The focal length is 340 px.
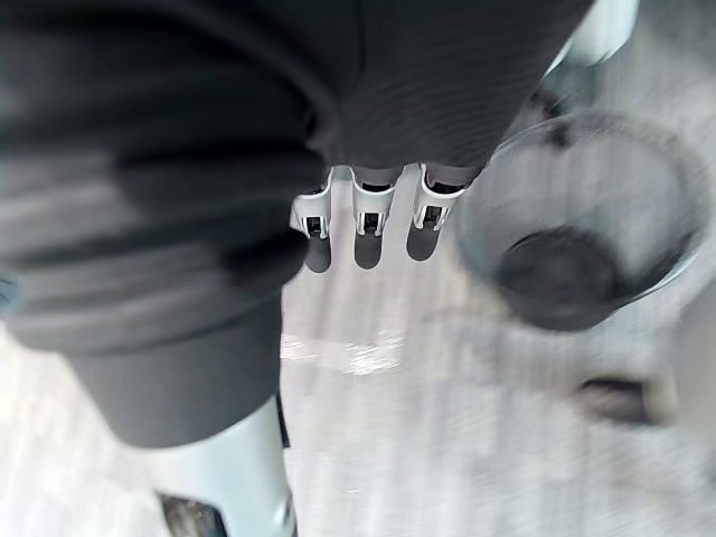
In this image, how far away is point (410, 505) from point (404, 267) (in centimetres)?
40.6

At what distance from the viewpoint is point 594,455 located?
45.6 centimetres

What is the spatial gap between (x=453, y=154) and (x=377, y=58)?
0.04 meters

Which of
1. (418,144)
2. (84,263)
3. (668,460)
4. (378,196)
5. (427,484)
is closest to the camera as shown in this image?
(84,263)

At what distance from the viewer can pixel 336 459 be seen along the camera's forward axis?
0.62m

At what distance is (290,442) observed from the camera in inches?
26.59

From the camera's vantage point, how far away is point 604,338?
48.3 centimetres

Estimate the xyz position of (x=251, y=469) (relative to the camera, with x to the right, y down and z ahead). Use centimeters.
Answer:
(-1.8, 3.5, 6.3)

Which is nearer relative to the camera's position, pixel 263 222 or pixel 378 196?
pixel 263 222

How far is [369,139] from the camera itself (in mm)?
70

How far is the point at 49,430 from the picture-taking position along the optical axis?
1.17m

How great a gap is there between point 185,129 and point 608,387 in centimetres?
58.7

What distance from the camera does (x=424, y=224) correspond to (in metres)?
0.15

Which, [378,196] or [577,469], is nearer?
[378,196]

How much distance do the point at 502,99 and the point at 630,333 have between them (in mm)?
555

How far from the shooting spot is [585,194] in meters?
0.53

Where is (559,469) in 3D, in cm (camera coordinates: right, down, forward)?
(29.7, 26.4, 47.0)
